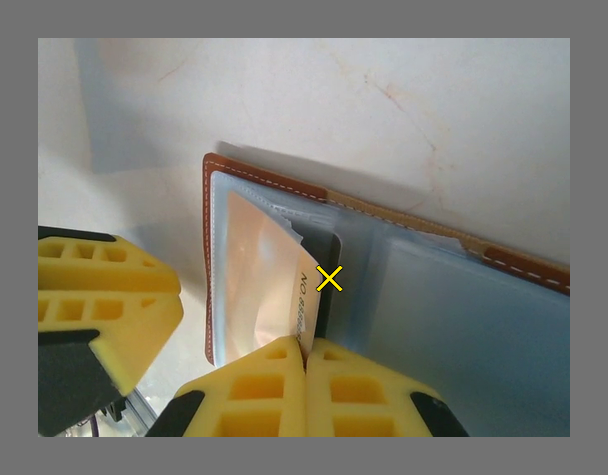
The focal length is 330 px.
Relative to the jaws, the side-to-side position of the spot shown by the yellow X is 7 mm right.
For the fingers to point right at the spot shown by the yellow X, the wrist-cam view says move up.
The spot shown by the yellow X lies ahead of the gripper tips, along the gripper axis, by 17 mm.
